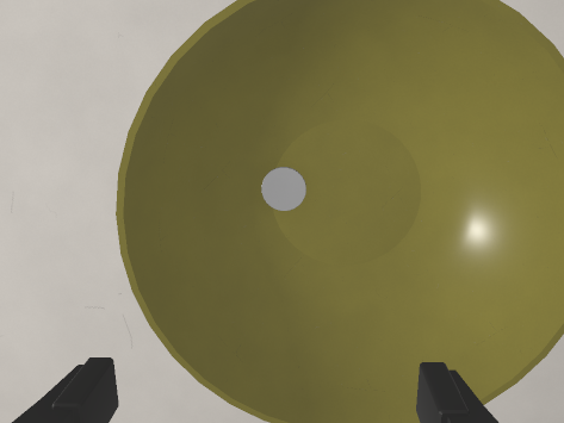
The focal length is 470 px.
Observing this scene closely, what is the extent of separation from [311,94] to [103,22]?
0.11 metres

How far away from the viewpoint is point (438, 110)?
0.23 metres

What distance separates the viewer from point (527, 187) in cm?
21.0

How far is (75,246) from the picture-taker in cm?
27.0

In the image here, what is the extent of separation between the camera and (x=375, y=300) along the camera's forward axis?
254 millimetres

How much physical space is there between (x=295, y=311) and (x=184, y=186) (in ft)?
0.29

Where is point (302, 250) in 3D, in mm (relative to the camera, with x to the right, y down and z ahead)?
(11, 22, 258)

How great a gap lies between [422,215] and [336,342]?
0.267 ft

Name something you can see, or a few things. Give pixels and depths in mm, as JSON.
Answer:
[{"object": "coin", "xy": [284, 188], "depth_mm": 247}, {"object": "bowl", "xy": [391, 211], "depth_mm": 250}]

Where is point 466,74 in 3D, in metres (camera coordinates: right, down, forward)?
(0.081, -0.060, 0.202)

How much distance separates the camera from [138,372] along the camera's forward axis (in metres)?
0.29

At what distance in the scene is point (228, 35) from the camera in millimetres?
181

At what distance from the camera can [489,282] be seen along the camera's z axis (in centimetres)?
22.6

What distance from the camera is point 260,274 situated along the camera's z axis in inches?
9.93
